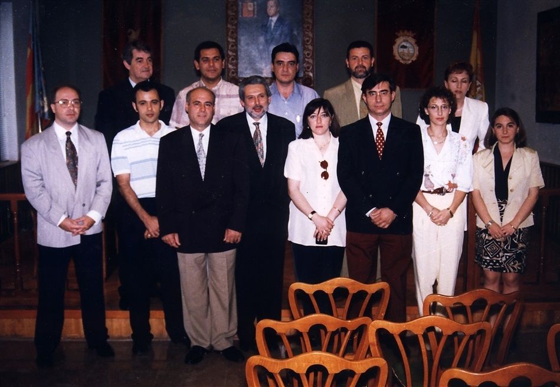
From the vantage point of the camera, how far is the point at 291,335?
3.84 meters

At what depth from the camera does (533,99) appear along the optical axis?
22.7ft

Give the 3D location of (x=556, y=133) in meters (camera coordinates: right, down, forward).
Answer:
(3.01, -0.66, 6.41)

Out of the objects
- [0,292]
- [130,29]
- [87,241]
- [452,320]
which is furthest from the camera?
[130,29]

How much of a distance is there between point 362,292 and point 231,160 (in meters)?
1.37

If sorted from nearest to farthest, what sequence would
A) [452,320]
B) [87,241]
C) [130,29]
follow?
1. [452,320]
2. [87,241]
3. [130,29]

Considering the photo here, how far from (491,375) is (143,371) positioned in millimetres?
2492

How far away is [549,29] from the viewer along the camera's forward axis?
638 centimetres

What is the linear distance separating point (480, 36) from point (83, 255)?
20.0 feet

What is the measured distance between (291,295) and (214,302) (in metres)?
1.17

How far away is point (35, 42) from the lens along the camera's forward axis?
276 inches

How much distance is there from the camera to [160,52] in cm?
776

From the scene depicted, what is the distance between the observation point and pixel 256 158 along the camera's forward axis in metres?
3.68

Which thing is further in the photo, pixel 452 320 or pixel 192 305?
pixel 192 305

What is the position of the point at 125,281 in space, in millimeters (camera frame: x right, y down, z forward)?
(-1030, 590, 3941)

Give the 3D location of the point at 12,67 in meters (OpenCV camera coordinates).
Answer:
(-3.07, -1.45, 6.77)

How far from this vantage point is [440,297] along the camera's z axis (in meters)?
2.46

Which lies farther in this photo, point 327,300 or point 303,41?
point 303,41

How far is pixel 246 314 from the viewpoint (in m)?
3.84

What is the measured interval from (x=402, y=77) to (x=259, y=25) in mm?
2012

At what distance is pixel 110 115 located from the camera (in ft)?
13.3

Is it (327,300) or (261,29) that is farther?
(261,29)

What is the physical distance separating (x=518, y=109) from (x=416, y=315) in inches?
165
